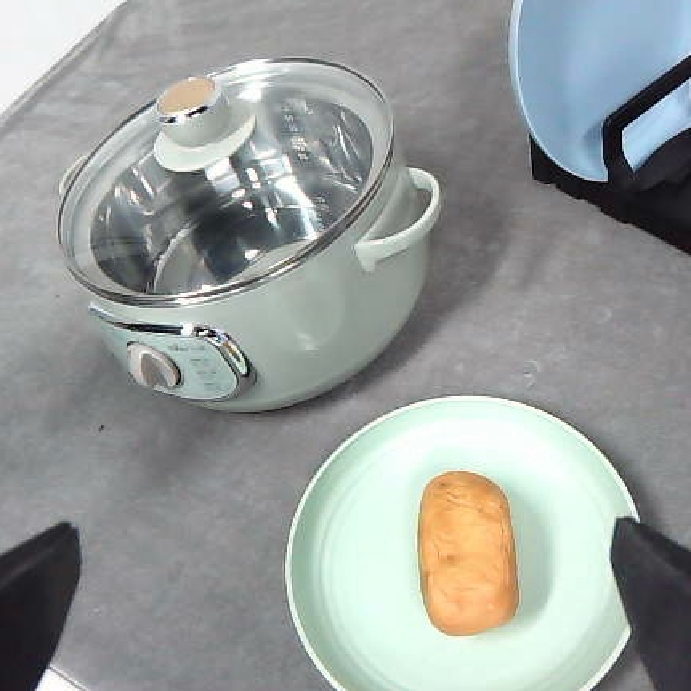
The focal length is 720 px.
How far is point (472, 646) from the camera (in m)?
0.391
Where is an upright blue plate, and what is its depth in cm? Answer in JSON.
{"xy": [613, 69], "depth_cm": 54.2}
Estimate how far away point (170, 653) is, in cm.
44.3
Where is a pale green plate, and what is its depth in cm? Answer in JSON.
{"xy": [356, 582], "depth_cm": 42.9}
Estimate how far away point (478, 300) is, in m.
0.544
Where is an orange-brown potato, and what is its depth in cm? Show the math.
Pixel: (468, 552)
Edges: (462, 472), (472, 634)
Size in the image = √((472 − 462)² + (634 − 472)²) = 162 px
Real size ≈ 8.7 cm
Distance = focal length × real size / size in the image = 720 × 8.7 / 162 = 38.7 cm
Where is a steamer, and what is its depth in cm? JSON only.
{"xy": [244, 228], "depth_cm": 59.6}
